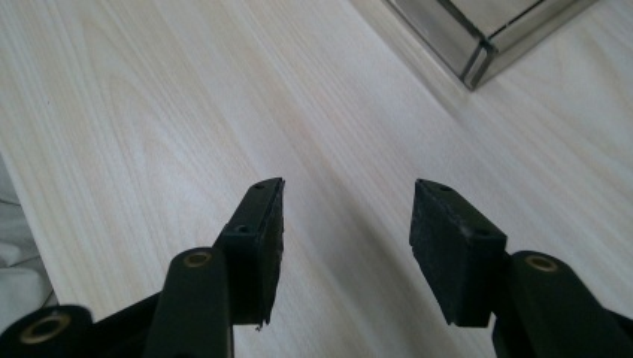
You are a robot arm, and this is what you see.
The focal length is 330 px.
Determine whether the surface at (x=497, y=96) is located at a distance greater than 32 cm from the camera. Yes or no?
No.
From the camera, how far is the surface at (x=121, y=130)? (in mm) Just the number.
159
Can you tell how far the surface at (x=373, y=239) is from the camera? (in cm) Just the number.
13.3
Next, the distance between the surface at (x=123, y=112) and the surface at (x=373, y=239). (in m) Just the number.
0.136
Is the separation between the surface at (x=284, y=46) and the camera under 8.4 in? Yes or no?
Yes.
